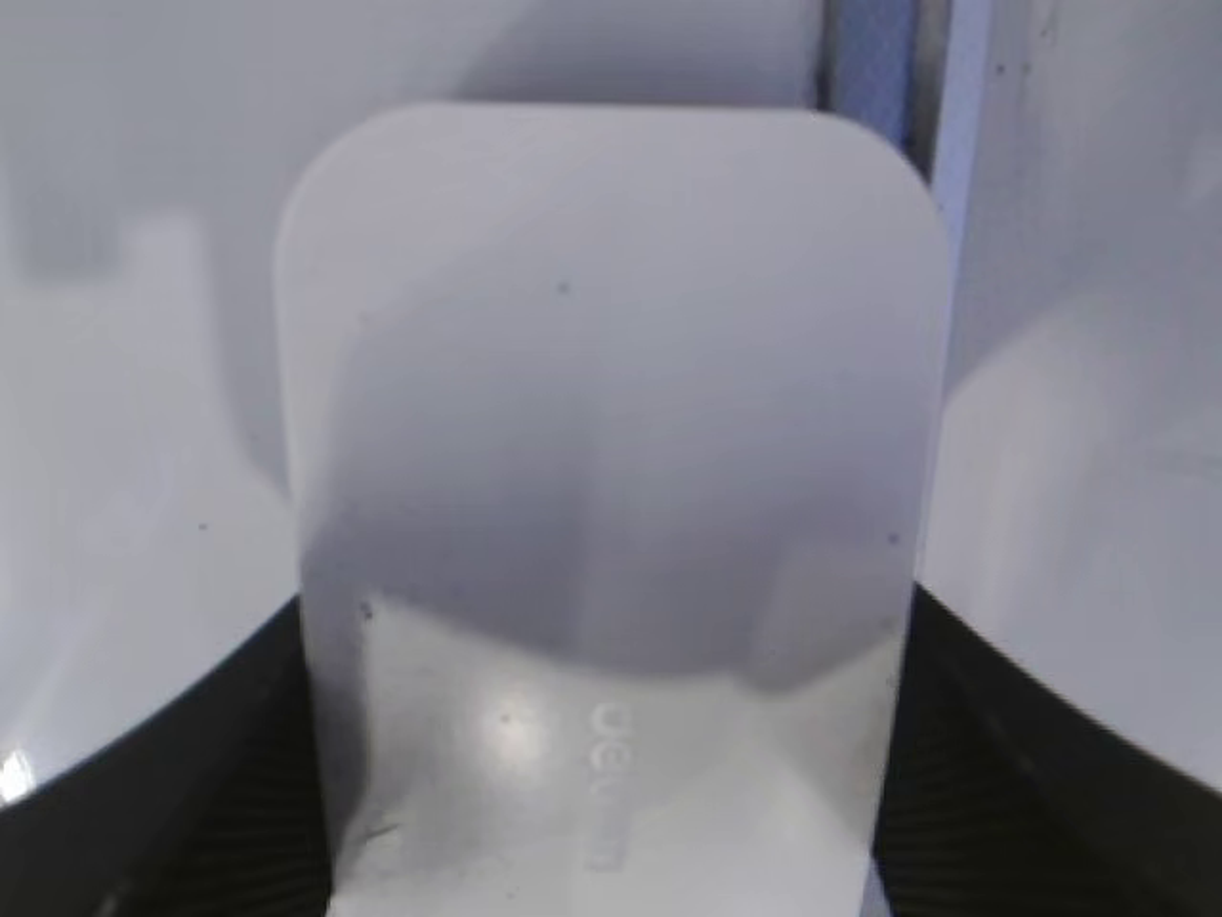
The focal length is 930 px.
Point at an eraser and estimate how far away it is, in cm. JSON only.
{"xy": [613, 381], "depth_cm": 9.1}
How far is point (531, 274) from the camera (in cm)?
8.9
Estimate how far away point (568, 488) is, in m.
0.093
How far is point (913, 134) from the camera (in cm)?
10.9
